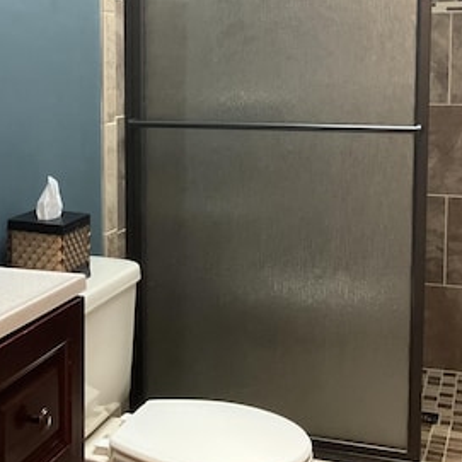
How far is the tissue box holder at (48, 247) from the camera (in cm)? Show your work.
Edges: (6, 242), (90, 242)
Real span: about 18.8 cm
Span in pixels = 90 - 6 = 84 px
Focal length: about 920 px
Distance = focal length * real span / span in pixels = 920 * 18.8 / 84 = 205.9 cm
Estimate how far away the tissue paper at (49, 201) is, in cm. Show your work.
Edges: (52, 176), (41, 221)
Real span: about 10.6 cm
Span in pixels = sqrt((52 - 41)^2 + (221 - 176)^2) = 46 px
Distance = focal length * real span / span in pixels = 920 * 10.6 / 46 = 212.0 cm
